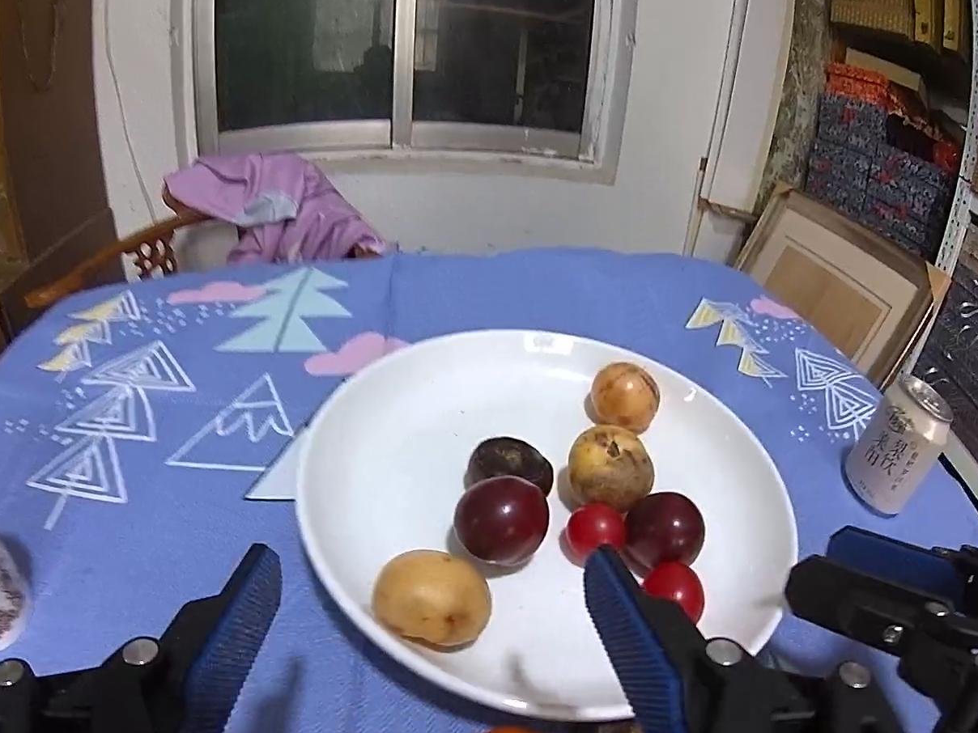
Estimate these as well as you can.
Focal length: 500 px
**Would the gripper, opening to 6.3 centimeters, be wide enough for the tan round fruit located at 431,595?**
yes

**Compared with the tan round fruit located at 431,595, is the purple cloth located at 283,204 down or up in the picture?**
up

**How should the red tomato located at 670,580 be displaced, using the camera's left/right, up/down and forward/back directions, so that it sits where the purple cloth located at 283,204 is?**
left 38.6 centimeters; up 49.5 centimeters; forward 69.5 centimeters

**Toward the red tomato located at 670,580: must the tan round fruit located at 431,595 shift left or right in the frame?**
right

